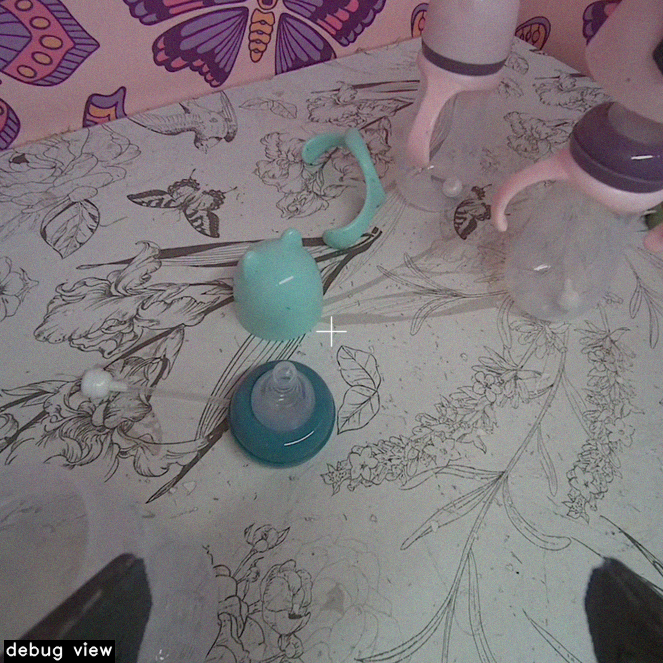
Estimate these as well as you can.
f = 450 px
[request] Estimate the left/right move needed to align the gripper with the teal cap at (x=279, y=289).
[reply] Best guess: 6.2 centimeters left.
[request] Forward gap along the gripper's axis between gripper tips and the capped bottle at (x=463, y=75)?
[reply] 31.5 centimeters forward.
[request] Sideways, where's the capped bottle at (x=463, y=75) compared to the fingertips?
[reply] Probably 7.1 centimeters right.
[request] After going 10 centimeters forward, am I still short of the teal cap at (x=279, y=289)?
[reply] Yes.
